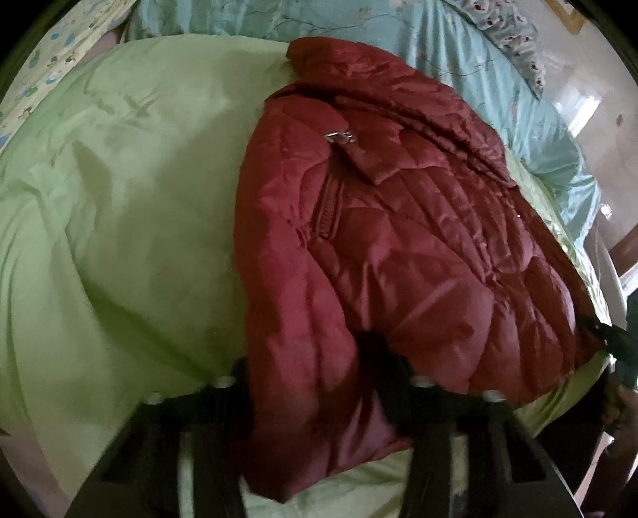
**Question:** Does this frame include the dark red quilted puffer jacket? (yes/no)
**Answer:** Yes.

**Question:** How far from the camera would you say pixel (337, 419) is? Reply in plain English.
**Answer:** Pixel (337, 419) lies at roughly 0.098 m from the camera.

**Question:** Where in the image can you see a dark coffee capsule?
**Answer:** I don't see a dark coffee capsule.

**Question:** Check whether the camera can see a light green bed cover. (yes/no)
**Answer:** Yes.

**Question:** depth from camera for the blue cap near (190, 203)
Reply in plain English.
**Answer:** This image doesn't seem to have a blue cap in it.

